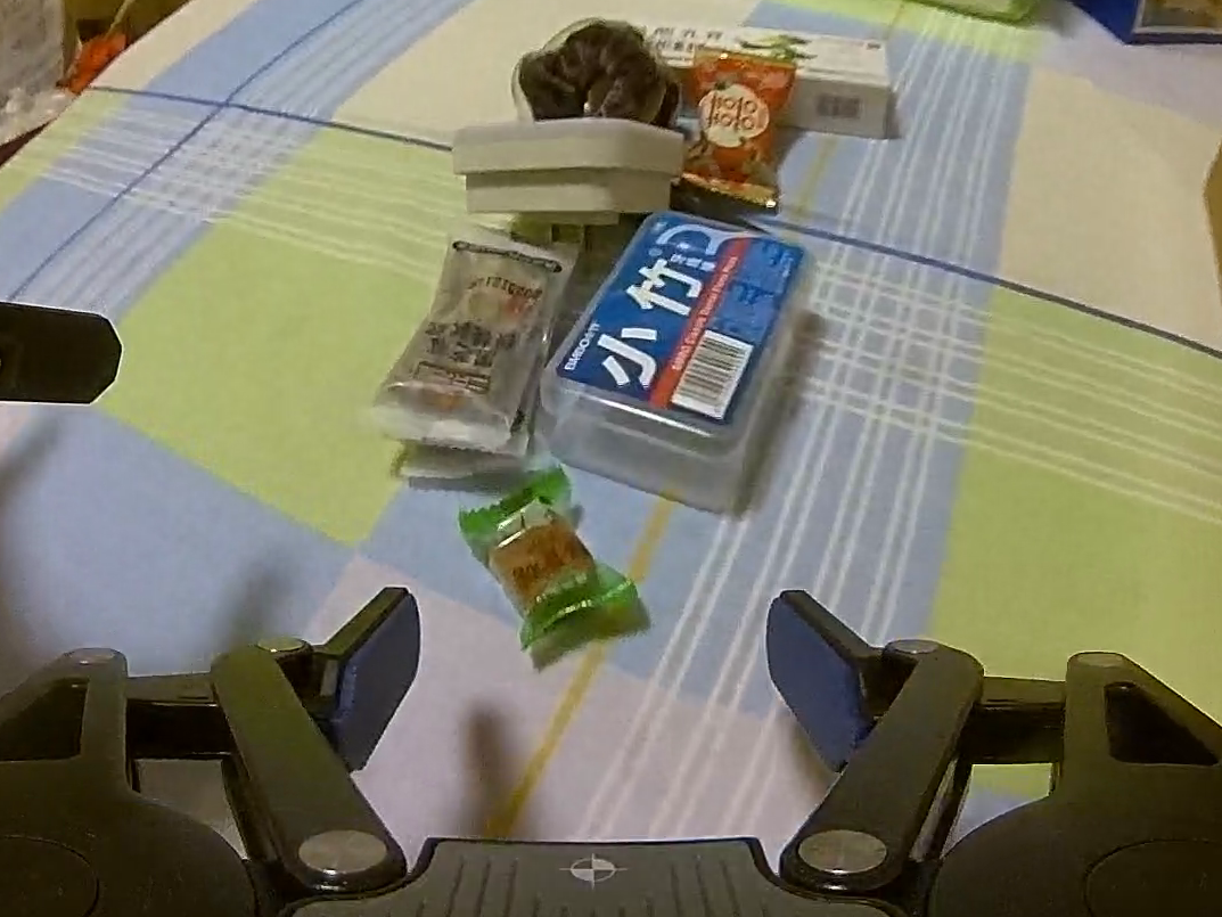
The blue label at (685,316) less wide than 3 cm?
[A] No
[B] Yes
A

